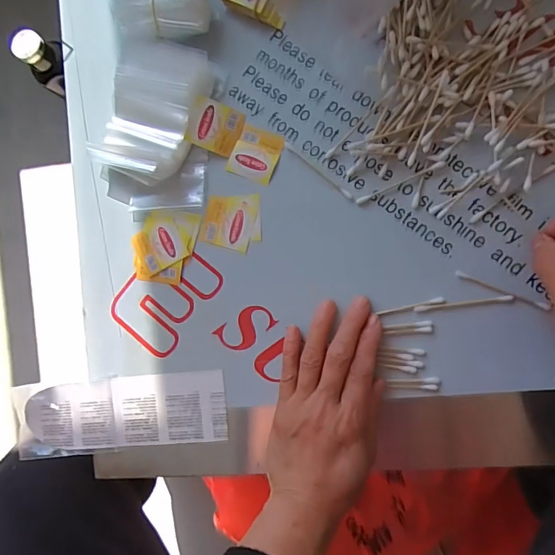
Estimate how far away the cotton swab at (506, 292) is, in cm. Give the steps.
Edges: (456, 274), (551, 309)
Actual size ≈ 7.6 cm
Size in the image = √((551 − 456)² + (309 − 274)²) = 101 px
Focal length ≈ 440 px
Depth = focal length × actual size ÷ size in the image = 440 × 7.6 ÷ 101 = 33.1 cm
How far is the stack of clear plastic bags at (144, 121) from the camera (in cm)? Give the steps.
Edges: (177, 43), (130, 176)
Actual size ≈ 11.8 cm
Size in the image = √((177 − 130)² + (176 − 43)²) = 141 px
Depth = focal length × actual size ÷ size in the image = 440 × 11.8 ÷ 141 = 36.8 cm
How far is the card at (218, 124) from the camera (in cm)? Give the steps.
Edges: (190, 116), (239, 138)
Actual size ≈ 4.5 cm
Size in the image = √((239 − 190)² + (138 − 116)²) = 54 px
Depth = focal length × actual size ÷ size in the image = 440 × 4.5 ÷ 54 = 36.7 cm
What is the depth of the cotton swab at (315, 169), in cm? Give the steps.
Edges: (285, 142), (354, 198)
Actual size ≈ 7.2 cm
Size in the image = √((354 − 285)² + (198 − 142)²) = 89 px
Depth = focal length × actual size ÷ size in the image = 440 × 7.2 ÷ 89 = 35.6 cm
